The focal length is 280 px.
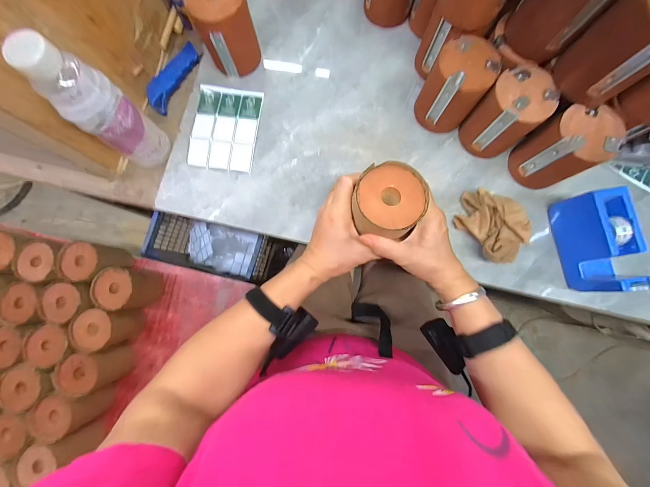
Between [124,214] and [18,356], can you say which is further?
[124,214]

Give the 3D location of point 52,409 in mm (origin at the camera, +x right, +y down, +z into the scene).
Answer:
(-523, 319, 532)

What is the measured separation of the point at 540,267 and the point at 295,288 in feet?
1.204

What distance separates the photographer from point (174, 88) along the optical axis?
1.480ft

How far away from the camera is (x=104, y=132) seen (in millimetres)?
345

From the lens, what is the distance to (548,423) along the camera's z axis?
27.1 cm

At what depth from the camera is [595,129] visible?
0.337m

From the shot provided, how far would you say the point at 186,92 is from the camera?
467mm

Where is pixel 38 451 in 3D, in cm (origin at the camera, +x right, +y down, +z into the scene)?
(-53.5, 38.9, 51.8)

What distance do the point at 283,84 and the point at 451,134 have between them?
0.283 meters

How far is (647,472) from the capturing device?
3.715 feet

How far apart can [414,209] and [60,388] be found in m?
0.729

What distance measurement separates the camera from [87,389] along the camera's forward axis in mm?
536

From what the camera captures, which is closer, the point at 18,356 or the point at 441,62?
the point at 441,62

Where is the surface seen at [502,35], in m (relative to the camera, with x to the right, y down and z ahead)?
(0.224, -0.263, 0.350)

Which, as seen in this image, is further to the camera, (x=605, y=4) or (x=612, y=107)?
(x=612, y=107)

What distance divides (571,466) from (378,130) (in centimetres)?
45.0

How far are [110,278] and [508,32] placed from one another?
2.530 ft

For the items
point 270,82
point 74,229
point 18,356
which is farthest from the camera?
point 74,229

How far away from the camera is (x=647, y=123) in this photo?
33.1 cm

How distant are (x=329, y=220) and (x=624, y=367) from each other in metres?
1.447

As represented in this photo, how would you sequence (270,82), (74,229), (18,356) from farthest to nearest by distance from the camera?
(74,229) → (18,356) → (270,82)

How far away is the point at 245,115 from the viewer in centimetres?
44.6
